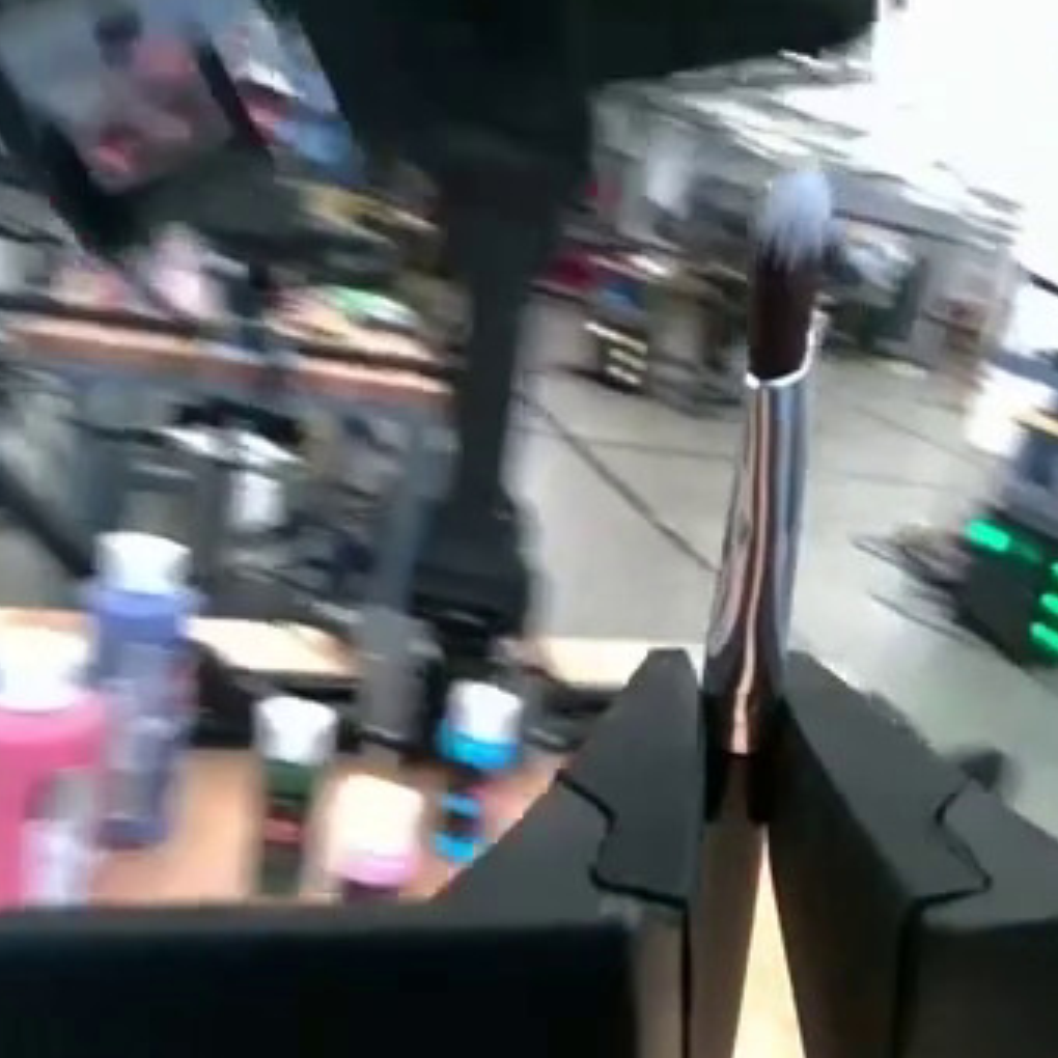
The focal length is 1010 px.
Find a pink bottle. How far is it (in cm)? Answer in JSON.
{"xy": [35, 717], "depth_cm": 38.8}
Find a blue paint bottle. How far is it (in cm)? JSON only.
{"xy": [138, 595], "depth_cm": 50.1}
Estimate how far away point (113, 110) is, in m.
0.151
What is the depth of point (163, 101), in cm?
15.3
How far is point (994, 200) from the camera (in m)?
4.589
